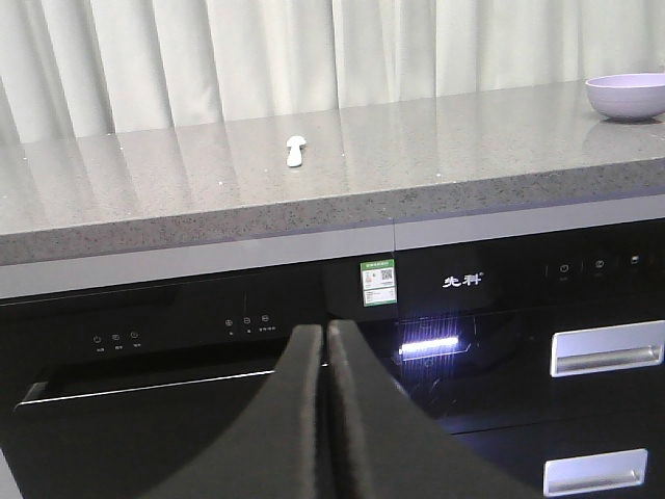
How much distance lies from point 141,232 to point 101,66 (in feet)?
2.416

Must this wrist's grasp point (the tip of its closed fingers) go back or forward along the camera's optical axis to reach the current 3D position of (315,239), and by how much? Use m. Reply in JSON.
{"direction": "forward", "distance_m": 0.529}

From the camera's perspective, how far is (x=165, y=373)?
704 mm

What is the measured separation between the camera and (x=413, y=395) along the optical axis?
29.57 inches

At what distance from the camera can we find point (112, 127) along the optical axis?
1.231 metres

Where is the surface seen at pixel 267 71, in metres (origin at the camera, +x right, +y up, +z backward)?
(-0.121, 0.359, -1.188)

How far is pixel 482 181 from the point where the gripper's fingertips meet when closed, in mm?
541

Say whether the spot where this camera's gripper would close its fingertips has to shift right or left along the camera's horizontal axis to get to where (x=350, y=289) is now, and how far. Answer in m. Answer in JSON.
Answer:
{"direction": "right", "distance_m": 0.040}

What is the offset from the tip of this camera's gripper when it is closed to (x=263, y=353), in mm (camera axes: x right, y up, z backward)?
(-79, -145, -591)

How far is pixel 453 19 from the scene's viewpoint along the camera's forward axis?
1142 millimetres

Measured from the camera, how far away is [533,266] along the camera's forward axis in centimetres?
68.3

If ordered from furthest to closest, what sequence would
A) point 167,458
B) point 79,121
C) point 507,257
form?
point 79,121 > point 167,458 > point 507,257

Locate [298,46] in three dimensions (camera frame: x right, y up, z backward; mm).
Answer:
(-48, 404, -1156)

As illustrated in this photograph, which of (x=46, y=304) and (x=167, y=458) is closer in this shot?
(x=46, y=304)

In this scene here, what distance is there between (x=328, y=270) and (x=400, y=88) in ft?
2.201

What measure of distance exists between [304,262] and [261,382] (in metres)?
0.178

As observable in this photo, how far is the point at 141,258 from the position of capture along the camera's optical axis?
0.645m

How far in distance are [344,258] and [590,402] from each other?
444 millimetres

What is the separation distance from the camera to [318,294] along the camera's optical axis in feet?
2.241

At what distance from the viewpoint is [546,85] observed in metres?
1.177

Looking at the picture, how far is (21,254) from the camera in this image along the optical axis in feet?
2.069

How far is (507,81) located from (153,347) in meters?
0.975

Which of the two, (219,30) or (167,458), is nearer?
(167,458)

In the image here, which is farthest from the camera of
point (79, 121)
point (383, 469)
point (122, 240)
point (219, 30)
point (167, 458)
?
point (79, 121)

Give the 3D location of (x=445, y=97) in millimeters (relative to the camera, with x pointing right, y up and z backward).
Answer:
(285, 297, -1180)

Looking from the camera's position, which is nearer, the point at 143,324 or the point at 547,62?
the point at 143,324

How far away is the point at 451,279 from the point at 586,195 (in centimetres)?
19.1
